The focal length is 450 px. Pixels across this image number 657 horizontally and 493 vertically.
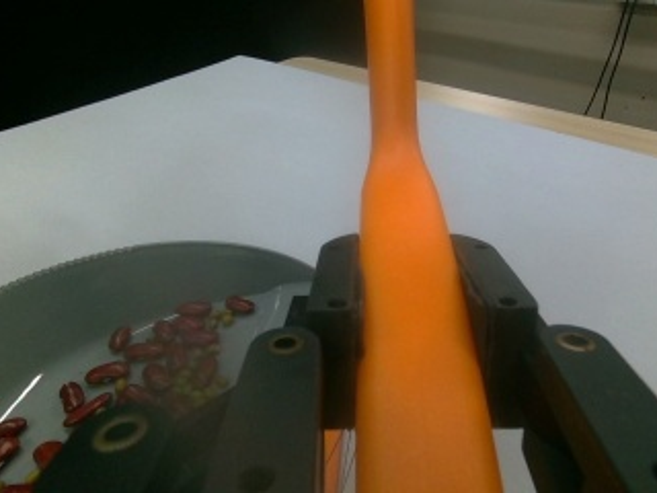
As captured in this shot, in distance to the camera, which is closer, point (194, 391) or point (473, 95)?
point (194, 391)

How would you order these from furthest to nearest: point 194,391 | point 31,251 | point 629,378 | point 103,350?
point 31,251 > point 103,350 > point 194,391 > point 629,378

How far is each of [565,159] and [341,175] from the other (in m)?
0.161

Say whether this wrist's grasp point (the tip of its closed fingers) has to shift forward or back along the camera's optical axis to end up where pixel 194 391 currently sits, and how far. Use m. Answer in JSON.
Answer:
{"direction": "forward", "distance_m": 0.069}

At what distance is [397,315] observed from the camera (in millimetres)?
85

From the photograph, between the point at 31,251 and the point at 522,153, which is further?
the point at 522,153

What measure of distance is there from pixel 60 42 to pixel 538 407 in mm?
961

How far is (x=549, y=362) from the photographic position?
64mm

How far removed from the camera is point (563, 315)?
0.196 meters

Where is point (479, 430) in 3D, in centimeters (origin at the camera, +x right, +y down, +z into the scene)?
(2.4, 2.9, 6.8)

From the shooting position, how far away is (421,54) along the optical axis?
1.452 meters

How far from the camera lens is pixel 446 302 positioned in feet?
0.283

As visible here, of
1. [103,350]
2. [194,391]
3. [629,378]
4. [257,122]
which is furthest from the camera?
[257,122]

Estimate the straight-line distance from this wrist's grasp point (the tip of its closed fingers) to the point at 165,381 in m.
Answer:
0.122

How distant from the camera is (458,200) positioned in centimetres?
27.5

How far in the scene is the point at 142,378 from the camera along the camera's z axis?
0.615 ft

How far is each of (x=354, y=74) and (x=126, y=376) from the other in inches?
17.79

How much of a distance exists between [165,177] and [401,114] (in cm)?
21.6

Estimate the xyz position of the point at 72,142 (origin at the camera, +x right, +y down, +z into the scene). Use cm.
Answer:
(-20.9, -8.6, 38.4)

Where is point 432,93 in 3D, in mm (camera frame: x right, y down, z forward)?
(113, -166, 476)

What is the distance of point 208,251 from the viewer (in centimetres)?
21.5

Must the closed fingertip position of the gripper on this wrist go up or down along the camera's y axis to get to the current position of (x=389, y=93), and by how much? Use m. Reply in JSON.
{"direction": "up", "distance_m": 0.062}

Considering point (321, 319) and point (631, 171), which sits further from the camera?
point (631, 171)

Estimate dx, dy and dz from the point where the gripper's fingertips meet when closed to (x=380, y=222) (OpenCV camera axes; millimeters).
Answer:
(-4, -12, 5)

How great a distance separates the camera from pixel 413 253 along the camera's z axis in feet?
0.323

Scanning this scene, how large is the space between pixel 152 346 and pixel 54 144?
264 millimetres

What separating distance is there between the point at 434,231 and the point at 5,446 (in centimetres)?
16.9
